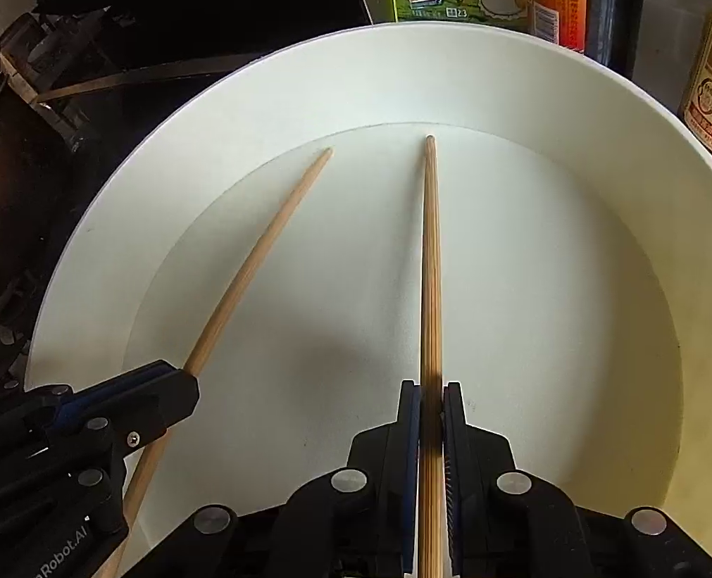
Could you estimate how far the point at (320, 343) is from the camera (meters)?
roughly 0.177 m

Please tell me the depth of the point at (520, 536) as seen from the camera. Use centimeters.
roughly 6.1 cm

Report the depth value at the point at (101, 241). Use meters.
roughly 0.197 m

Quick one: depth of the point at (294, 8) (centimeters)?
roughly 27.4 cm

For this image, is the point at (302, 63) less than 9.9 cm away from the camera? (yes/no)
no

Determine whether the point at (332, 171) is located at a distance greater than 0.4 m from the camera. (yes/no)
no

